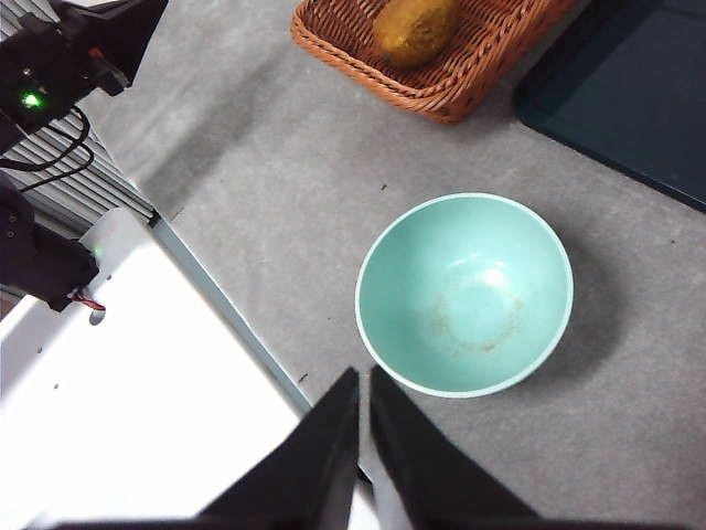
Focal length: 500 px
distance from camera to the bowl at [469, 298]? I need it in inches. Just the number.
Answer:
12.8
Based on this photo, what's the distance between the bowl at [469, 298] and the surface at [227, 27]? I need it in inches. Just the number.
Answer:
17.4
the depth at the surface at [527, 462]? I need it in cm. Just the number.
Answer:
27.6
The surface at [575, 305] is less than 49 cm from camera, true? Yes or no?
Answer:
Yes
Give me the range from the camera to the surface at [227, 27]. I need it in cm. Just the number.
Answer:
57.1
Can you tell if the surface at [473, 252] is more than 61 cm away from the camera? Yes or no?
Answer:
No
